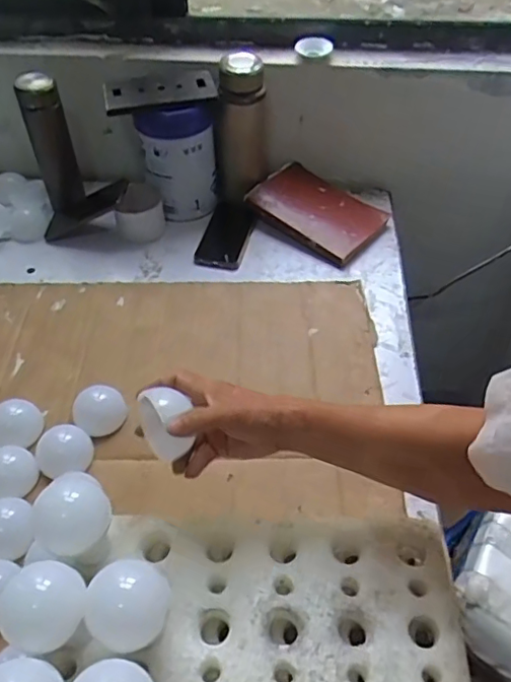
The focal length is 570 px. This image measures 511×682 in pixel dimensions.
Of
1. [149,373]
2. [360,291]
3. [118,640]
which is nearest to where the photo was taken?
[118,640]

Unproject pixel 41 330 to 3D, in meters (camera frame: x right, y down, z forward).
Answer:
(-0.312, -0.016, 0.834)

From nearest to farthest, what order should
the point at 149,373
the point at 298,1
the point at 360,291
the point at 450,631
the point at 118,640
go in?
the point at 118,640
the point at 450,631
the point at 149,373
the point at 360,291
the point at 298,1

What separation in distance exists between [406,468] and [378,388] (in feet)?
0.914

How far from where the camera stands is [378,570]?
21.04 inches

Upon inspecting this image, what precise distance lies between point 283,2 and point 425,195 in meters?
0.451

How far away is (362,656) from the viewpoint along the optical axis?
48.8 centimetres

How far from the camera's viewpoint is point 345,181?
1076 millimetres

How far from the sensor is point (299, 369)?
0.783 meters

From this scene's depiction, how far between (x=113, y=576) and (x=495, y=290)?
969 millimetres

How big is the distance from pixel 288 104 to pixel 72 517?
0.759 m

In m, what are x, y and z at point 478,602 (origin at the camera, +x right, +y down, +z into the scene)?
(0.305, 0.358, 0.788)

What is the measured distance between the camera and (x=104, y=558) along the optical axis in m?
0.539

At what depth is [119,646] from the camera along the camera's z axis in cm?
43.6

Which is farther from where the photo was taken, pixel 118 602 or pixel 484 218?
pixel 484 218

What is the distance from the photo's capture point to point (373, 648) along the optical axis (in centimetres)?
49.0

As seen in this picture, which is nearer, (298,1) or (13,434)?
(13,434)

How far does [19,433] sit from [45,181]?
481 mm

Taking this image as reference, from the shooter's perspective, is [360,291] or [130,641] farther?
[360,291]

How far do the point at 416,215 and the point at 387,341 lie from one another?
44.5 centimetres

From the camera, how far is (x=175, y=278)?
2.980 feet

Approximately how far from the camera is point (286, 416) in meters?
0.504

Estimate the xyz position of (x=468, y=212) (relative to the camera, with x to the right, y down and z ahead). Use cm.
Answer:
(43.6, -26.2, 116.5)
